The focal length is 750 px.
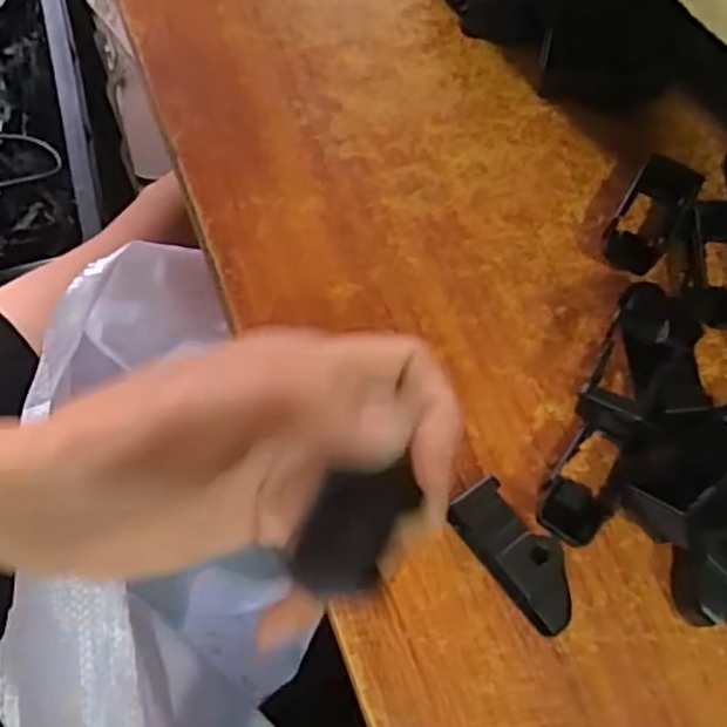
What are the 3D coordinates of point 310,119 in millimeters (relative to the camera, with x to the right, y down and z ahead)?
(-22, -101, 310)

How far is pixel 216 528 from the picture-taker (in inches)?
8.61

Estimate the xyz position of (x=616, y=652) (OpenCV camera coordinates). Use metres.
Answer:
(0.081, 0.093, 0.242)

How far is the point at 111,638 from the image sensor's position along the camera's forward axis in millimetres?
307

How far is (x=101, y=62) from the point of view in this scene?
1.01 meters

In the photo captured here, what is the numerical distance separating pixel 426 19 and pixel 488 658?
260 millimetres

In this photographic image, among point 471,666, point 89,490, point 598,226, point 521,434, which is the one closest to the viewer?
point 89,490

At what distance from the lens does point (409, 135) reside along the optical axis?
1.006 feet

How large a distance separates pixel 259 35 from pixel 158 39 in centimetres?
4.2

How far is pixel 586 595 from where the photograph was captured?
0.25 metres

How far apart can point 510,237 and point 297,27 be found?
132 mm

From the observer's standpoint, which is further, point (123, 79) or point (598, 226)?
point (123, 79)

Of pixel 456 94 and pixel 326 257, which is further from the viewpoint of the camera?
pixel 456 94

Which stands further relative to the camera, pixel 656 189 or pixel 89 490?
pixel 656 189

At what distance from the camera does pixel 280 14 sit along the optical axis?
1.069 ft

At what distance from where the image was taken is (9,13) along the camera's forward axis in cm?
73.5

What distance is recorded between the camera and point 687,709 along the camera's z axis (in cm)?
23.7

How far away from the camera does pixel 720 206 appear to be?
289 millimetres

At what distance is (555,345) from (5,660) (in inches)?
9.01

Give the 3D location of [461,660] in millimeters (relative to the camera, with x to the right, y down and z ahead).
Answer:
(31, 95, 239)

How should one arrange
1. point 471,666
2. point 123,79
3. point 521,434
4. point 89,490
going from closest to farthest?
point 89,490, point 471,666, point 521,434, point 123,79

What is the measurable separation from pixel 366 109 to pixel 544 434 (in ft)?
0.50

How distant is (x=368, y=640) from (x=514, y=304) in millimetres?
131
